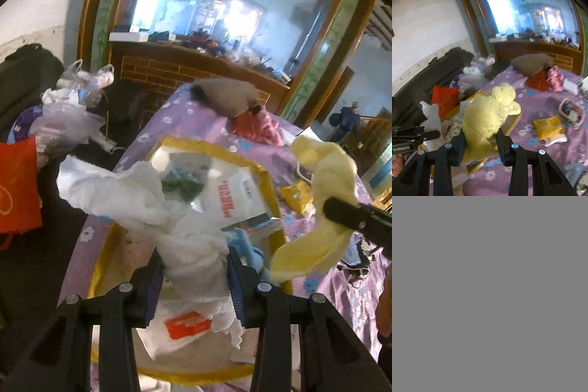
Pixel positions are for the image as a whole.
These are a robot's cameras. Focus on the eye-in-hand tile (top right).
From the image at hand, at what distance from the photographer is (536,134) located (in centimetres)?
22.0

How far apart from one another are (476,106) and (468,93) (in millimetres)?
866

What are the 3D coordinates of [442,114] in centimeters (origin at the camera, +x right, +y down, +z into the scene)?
(-37.2, 12.8, 65.9)

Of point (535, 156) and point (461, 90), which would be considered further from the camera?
point (461, 90)

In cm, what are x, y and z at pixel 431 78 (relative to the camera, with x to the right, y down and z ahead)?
(-68.2, -24.7, 92.4)

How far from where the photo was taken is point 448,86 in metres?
1.062

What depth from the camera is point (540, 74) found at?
0.382 meters

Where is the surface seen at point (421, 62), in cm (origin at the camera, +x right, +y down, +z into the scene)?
(-89.3, -50.6, 92.1)

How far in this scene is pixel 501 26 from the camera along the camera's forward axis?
1110 millimetres

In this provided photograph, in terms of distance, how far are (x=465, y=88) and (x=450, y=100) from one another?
10.57 inches

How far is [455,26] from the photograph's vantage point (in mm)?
1112

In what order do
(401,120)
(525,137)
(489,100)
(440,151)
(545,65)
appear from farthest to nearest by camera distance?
(401,120), (545,65), (525,137), (489,100), (440,151)

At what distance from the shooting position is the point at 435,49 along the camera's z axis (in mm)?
1032

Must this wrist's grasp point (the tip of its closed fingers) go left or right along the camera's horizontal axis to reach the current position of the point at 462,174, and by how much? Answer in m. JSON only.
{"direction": "left", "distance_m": 0.040}

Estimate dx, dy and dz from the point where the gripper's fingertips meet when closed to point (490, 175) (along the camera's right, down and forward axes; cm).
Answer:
(1.9, 13.7, 3.7)

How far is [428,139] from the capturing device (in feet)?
0.461

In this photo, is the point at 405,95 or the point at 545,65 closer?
the point at 545,65

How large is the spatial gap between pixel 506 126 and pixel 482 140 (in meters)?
0.141

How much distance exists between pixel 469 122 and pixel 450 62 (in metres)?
1.194

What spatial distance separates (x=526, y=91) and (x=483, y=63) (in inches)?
33.19

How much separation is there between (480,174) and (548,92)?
0.362 metres

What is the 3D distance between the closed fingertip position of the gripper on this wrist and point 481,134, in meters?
0.029

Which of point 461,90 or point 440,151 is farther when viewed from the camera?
point 461,90

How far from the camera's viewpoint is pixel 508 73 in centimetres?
46.9

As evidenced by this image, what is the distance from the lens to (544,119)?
22.3 centimetres

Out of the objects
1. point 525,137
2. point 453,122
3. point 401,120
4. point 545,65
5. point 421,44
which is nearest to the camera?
point 525,137

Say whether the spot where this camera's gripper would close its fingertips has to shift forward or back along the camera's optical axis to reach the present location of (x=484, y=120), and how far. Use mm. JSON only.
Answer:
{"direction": "back", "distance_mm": 20}
